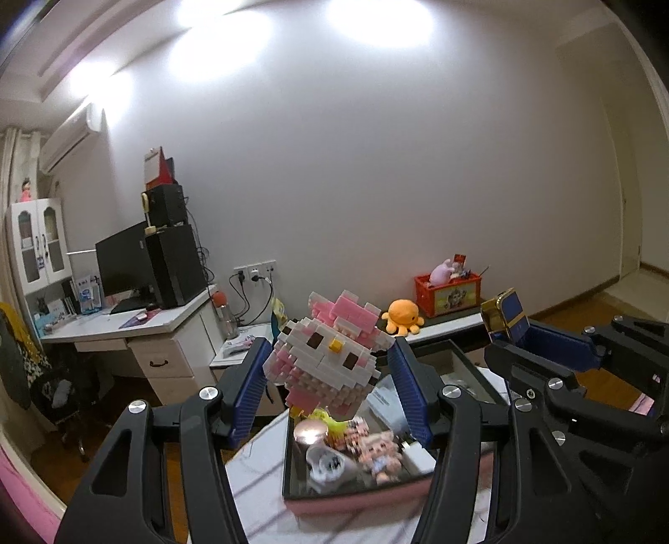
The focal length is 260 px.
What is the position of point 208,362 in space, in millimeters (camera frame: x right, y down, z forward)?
(-569, 414, 1087)

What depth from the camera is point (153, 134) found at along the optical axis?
3.751 feet

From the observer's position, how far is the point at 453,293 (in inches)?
47.25

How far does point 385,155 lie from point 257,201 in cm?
71.6

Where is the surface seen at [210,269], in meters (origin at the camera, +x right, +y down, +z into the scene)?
(-0.669, -0.036, 1.359)

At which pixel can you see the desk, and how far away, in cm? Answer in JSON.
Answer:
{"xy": [126, 327], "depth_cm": 89.9}

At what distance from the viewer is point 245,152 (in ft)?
3.96

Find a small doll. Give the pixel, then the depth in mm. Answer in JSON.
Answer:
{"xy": [383, 454], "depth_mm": 239}

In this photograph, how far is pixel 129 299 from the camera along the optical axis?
1.27m

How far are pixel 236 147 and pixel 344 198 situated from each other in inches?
25.48

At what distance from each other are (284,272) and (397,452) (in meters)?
1.20

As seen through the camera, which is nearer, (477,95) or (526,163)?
(477,95)

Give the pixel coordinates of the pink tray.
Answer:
(360, 500)

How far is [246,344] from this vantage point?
115.6 centimetres

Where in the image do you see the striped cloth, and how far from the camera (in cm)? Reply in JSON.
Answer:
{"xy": [268, 481], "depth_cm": 25.0}

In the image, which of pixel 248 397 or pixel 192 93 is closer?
pixel 248 397

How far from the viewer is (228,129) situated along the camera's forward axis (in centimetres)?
116.9

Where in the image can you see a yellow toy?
[330, 423]

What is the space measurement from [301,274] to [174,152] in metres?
1.05

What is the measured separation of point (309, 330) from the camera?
0.10 meters

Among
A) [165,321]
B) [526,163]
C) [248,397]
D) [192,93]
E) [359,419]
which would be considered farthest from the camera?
[526,163]

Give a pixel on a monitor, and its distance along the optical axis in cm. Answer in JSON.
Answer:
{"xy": [123, 262], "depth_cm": 116.3}

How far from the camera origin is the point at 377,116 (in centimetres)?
117.9
